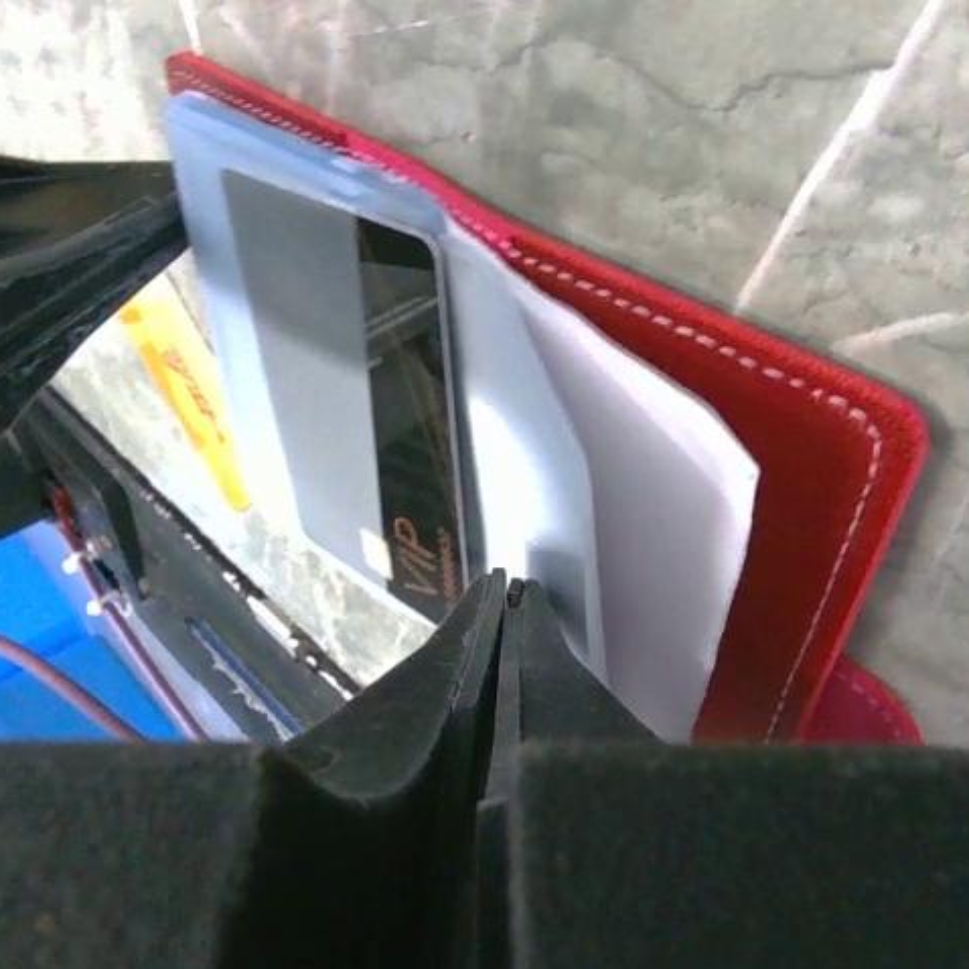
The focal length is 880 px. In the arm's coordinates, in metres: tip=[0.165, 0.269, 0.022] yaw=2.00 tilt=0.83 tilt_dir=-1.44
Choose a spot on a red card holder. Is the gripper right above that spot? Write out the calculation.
Red card holder: at (832, 434)
Where the gripper would land: (557, 560)
Error right in the picture: about 0.045 m
Error up in the picture: about 0.050 m
Picture right, in the arm's axes = (cos(yaw), sin(yaw)) = (cos(2.00), sin(2.00)) = (-0.416, 0.909)
Picture up, in the arm's axes = (-sin(yaw), cos(yaw)) = (-0.909, -0.416)
Move = error right * picture right + error up * picture up = 0.045 * (-0.416, 0.909) + 0.050 * (-0.909, -0.416) = (-0.064, 0.020) m
New position = tip + move = (0.165, 0.269) + (-0.064, 0.020) = (0.101, 0.289) m
Length of the move = sqrt((-0.064)^2 + 0.020^2) = 0.067 m
Lined up (within 0.02 m)? 0.067 >= 0.02, so no
